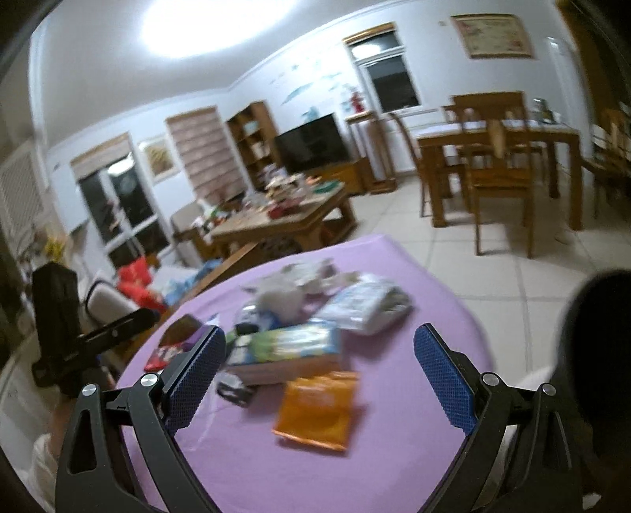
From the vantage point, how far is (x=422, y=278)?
11.97 inches

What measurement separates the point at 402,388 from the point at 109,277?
12.201 feet

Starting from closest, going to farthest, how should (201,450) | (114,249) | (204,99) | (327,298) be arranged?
1. (201,450)
2. (327,298)
3. (114,249)
4. (204,99)

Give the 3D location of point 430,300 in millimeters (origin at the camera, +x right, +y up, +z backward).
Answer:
(134, -43, -264)

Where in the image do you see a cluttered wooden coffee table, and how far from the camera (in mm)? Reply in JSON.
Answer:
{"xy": [284, 221], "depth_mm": 1832}

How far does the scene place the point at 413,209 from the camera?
7.554ft

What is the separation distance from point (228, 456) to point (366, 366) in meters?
0.173

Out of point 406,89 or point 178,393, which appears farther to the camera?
point 406,89

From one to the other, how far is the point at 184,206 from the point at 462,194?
3.756m

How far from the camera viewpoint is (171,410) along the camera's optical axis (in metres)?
0.062

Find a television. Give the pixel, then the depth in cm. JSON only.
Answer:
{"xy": [312, 142], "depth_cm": 330.5}

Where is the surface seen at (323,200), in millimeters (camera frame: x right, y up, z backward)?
(52, 523, -1953)

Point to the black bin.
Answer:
(600, 355)

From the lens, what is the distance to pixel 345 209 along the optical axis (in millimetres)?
2325

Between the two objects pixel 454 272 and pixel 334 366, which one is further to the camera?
pixel 454 272

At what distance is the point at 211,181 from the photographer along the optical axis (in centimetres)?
366.5

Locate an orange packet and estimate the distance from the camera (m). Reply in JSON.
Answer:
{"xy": [316, 409], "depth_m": 0.186}

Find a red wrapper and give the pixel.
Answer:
(168, 351)

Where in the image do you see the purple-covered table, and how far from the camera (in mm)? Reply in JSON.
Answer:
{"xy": [394, 466], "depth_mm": 128}

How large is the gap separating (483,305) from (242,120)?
4318 millimetres

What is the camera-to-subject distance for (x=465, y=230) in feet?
5.418

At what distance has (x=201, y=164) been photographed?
11.485 feet

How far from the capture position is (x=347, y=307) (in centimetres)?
27.8
